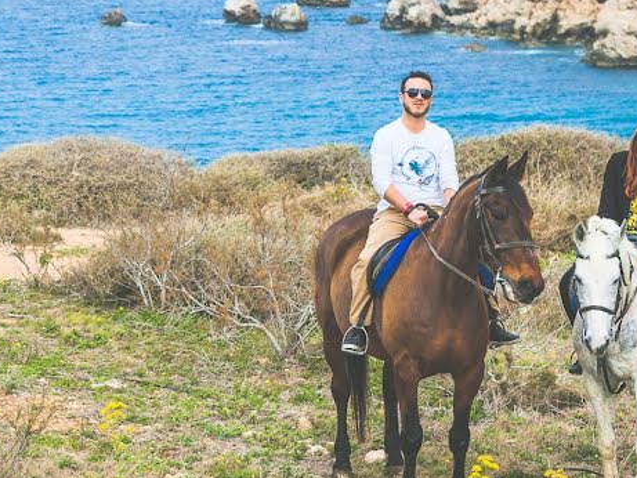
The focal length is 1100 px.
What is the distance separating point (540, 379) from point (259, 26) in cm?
6923

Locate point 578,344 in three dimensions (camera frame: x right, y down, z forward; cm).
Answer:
(169, 69, 733)

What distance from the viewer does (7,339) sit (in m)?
11.3

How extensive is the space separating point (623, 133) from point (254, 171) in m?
25.8

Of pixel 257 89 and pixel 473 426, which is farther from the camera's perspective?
pixel 257 89

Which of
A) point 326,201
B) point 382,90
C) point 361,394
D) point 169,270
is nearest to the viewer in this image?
point 361,394

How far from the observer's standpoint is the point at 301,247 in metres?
13.3

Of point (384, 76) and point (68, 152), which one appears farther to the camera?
point (384, 76)

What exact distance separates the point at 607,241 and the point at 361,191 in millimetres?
12844

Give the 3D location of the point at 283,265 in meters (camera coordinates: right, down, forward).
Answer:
(-0.40, 0.31, 12.81)

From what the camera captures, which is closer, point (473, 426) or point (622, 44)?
point (473, 426)

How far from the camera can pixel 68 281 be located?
1335 cm

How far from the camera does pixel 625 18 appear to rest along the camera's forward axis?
65.3 metres

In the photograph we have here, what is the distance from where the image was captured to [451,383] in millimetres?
10458

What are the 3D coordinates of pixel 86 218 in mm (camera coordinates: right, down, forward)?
(-4045, -348, 18962)

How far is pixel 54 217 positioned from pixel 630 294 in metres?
13.5

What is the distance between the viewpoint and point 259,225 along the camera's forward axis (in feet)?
45.4

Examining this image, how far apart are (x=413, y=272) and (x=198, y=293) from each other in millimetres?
5890

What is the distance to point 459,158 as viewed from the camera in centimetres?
2164

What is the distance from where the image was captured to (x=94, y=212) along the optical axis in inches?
747

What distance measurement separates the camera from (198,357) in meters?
11.1

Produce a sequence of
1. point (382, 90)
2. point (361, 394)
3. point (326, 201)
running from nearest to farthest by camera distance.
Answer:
point (361, 394)
point (326, 201)
point (382, 90)

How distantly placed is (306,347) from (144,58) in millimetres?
55013
